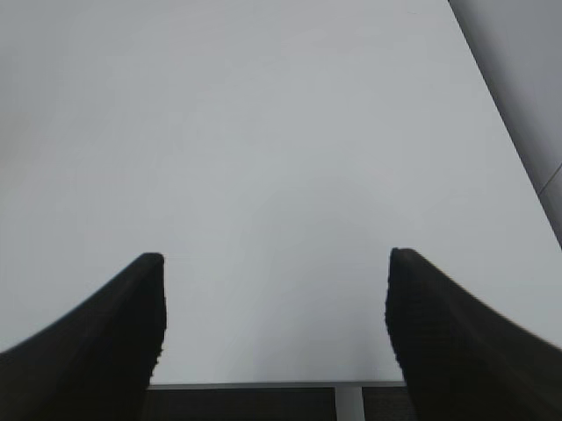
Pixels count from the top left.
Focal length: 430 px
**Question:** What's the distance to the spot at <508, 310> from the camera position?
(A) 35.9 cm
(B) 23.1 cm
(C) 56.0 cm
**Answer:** (A)

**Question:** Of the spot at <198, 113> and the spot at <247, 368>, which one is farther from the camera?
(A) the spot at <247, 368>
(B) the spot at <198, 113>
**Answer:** (B)

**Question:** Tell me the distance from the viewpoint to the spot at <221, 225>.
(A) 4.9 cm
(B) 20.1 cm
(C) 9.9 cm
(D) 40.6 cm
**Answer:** (D)

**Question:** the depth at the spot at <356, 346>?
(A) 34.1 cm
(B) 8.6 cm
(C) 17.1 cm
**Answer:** (A)

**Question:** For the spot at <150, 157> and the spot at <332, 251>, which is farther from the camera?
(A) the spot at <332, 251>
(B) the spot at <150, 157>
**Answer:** (B)

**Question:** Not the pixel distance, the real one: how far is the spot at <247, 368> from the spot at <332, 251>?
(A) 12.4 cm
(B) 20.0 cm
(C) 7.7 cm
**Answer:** (A)

